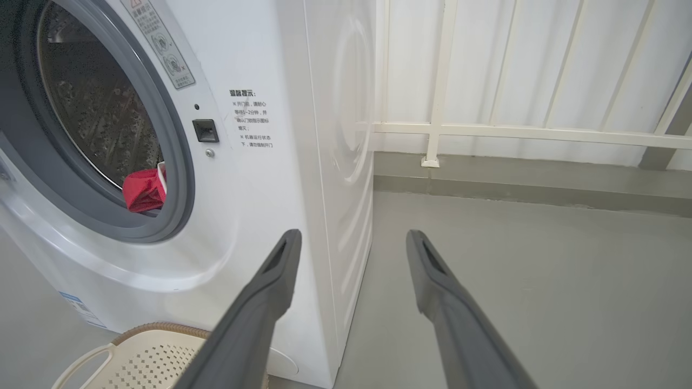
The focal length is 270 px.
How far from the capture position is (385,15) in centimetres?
98.4

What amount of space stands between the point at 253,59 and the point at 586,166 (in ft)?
4.681

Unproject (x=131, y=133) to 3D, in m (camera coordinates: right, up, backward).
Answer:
(-0.502, 0.193, -0.610)

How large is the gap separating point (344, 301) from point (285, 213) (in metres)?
0.279

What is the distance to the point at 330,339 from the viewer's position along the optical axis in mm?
408

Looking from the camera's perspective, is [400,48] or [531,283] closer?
[531,283]

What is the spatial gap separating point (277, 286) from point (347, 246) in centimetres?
38.7

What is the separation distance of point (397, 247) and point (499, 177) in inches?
22.11

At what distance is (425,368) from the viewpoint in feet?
1.694

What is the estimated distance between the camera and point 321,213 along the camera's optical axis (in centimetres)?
30.6

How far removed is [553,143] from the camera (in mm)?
1118

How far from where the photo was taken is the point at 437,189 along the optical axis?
107.3 centimetres

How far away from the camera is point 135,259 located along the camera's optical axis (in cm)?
41.3

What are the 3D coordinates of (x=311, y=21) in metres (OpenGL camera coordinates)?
(-0.028, 0.163, -0.219)

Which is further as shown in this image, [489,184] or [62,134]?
[489,184]

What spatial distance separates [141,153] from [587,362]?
1074mm

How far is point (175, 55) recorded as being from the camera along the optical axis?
0.731 ft

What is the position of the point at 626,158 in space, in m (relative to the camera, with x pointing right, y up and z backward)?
(1.198, 0.245, -1.068)

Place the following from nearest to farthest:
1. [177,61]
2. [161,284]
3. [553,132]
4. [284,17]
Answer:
[284,17]
[177,61]
[161,284]
[553,132]

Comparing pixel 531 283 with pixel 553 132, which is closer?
pixel 531 283

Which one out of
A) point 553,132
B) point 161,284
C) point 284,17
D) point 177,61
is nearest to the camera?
point 284,17

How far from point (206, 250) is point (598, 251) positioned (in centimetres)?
103.4

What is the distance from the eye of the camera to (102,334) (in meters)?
0.606
